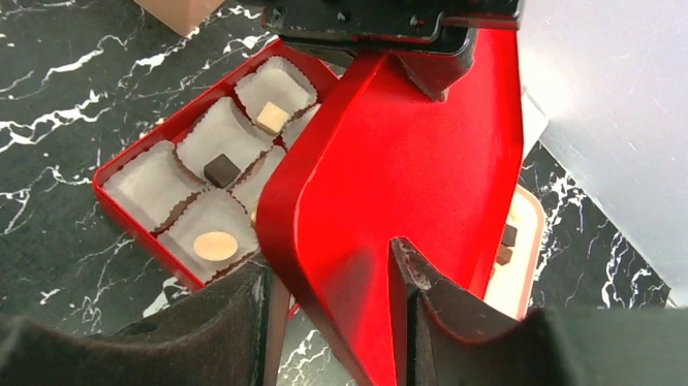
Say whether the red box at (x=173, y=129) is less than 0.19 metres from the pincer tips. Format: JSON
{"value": false}

